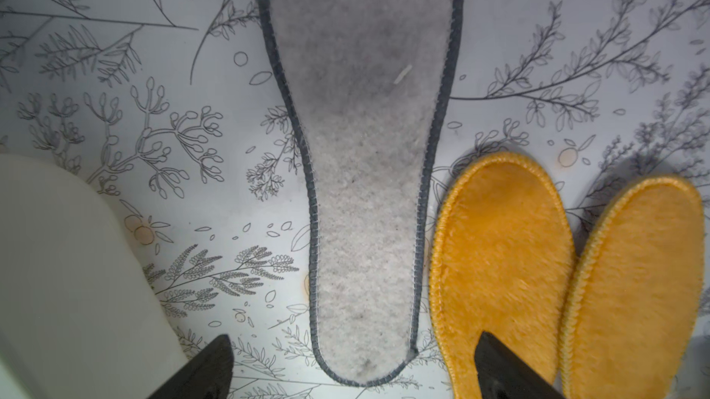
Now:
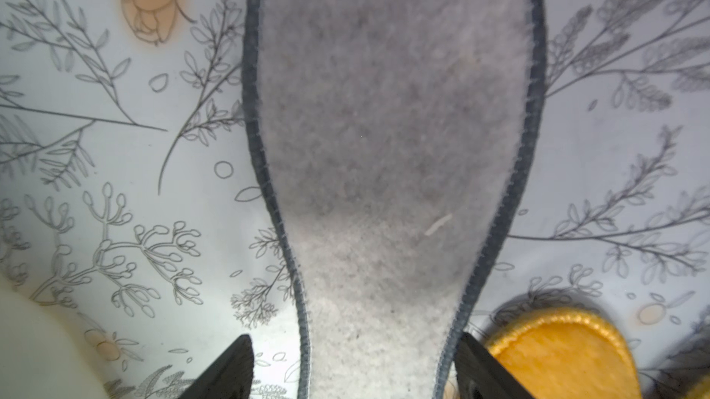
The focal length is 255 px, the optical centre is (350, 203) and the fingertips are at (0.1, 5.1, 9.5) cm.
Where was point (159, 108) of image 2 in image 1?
[193, 12]
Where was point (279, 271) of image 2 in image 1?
[284, 145]
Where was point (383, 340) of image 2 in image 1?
[373, 182]
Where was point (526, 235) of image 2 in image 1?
[467, 96]
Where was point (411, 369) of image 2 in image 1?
[397, 210]
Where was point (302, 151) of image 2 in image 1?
[302, 29]
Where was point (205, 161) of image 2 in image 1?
[226, 52]
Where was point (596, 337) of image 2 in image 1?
[527, 174]
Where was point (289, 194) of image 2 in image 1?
[294, 67]
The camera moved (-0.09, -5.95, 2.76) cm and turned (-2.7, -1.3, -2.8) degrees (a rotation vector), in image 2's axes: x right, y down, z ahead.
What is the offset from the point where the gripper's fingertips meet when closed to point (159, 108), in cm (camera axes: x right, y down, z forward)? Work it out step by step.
In image 1: (193, 12)
Lens distortion: small, but non-square pixels can throw off triangulation
Depth ≈ 8.4 cm
Right of the camera ≈ -6.3 cm
Down from the camera ≈ -2.9 cm
Offset = (right, down, depth) - fingertips = (-6.3, -2.9, 8.4) - (0.1, 5.1, 9.5) = (-6.4, -8.0, -1.1) cm
If I closed now, would that point be between the fingertips? no
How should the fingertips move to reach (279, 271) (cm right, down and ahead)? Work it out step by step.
In image 1: (284, 145)
Lens distortion: small
Without the rotation = (284, 145) rotated by (2.7, 1.3, 2.8) degrees = (293, 130)
Parallax in y = 130 - 271 = -141 px
Pixels from centre = 130 - 203 = -73 px
Depth = (focal length · move down - pixels from centre · move ahead) / parallax = (255 · (-5.95) - (-73) · 2.76) / (-141) = (-1517.25 - (-201.48)) / (-141) = -1315.77 / (-141) = 9.3 cm
Right of the camera = (x - centre x) · depth / focal length = (279 - 350) · 9.3 / 255 = -2.6 cm
Down from the camera = (y - centre y) · depth / focal length = (271 - 203) · 9.3 / 255 = 2.5 cm
Offset = (right, down, depth) - fingertips = (-2.6, 2.5, 9.3) - (0.1, 5.1, 9.5) = (-2.7, -2.6, -0.2) cm
If I closed now, would that point be between the fingertips? no
